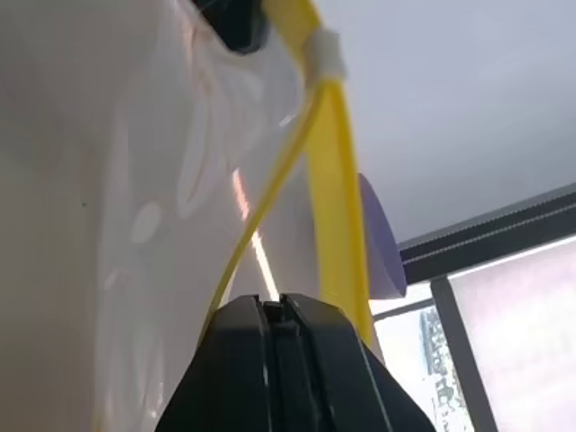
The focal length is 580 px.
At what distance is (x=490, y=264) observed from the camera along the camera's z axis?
35.55 inches

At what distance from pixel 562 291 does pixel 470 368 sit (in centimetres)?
17.1

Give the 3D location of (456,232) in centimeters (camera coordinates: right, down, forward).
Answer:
(25.6, 2.7, 91.8)

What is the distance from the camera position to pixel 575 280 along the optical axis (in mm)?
875

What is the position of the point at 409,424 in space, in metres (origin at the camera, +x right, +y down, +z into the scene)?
(0.013, 0.023, 0.064)

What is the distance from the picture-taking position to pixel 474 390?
85.6cm

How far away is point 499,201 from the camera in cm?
96.4

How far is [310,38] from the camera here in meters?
0.12

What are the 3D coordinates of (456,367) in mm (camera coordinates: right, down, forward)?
(251, 229, 877)

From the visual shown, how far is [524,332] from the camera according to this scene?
868mm

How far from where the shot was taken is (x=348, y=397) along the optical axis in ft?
0.21

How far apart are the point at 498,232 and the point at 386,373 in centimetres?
87.6

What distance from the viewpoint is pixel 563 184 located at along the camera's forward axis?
945 millimetres

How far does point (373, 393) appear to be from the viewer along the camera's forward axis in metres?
0.07
